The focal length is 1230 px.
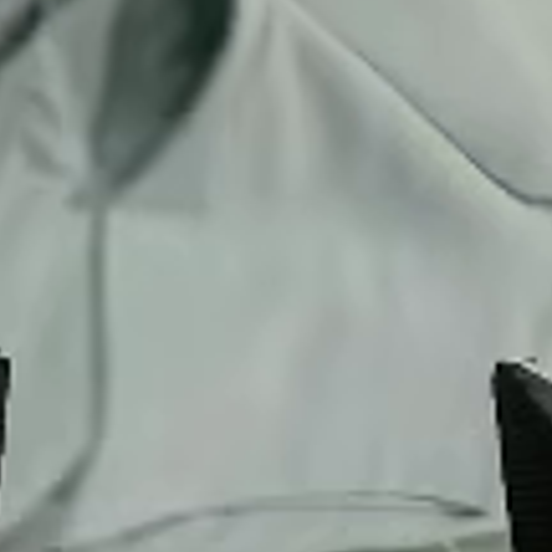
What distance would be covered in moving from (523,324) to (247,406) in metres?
0.123

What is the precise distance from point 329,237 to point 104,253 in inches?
2.99

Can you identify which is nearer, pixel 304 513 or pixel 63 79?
pixel 63 79

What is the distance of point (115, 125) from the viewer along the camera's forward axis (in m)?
0.287

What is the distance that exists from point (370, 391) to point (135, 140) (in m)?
0.125

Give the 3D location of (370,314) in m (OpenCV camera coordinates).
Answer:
(0.028, 0.011, 0.368)

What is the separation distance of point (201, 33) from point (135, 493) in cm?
12.0

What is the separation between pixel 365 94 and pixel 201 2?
6.3 cm

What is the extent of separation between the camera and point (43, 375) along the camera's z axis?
293 millimetres

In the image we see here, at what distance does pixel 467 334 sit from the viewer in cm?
40.2

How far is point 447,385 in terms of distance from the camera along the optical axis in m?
0.402

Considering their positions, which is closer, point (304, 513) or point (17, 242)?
point (17, 242)

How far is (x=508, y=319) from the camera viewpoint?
415mm

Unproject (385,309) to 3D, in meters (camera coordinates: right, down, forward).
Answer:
(0.033, 0.010, 0.372)

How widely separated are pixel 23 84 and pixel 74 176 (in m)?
0.026

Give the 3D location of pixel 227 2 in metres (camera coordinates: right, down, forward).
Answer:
(-0.012, -0.066, 0.293)

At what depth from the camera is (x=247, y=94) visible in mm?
308

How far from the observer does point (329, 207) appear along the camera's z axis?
0.343 m

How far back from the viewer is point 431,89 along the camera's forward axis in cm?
35.5

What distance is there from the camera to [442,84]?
1.174 feet
